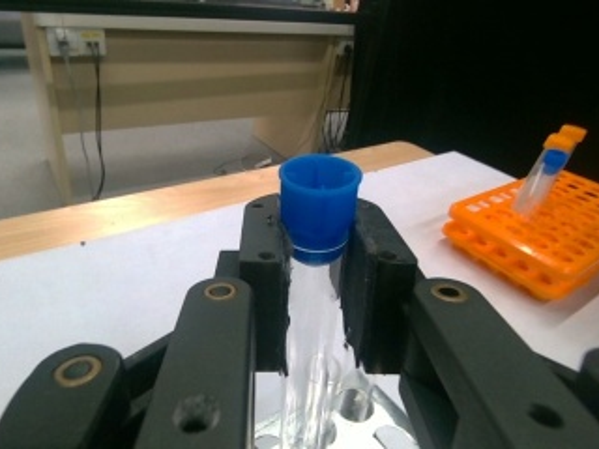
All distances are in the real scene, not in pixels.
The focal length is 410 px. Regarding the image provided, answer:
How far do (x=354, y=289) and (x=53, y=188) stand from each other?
1927 millimetres

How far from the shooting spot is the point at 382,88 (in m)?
1.507

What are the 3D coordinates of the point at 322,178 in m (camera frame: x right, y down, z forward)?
(0.006, -0.011, 0.102)

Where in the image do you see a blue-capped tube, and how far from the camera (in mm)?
[317, 272], 97 mm

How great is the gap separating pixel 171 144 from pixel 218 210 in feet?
6.108

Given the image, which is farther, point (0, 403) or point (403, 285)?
point (0, 403)

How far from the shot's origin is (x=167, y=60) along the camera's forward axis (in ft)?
4.724

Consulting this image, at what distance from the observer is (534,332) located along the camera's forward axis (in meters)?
0.358

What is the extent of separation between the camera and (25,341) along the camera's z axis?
262 mm

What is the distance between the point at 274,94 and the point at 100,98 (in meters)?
0.738

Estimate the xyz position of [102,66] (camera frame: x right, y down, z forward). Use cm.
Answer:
(-67.0, -53.8, 132.0)

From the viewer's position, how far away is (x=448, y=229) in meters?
0.441

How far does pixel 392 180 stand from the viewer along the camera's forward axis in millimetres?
572

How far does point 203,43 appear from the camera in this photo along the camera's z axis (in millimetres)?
1485

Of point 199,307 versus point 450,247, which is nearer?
point 199,307

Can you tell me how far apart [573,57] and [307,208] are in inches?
49.59

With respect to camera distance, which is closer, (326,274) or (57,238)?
(326,274)

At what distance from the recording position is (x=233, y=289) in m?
0.073
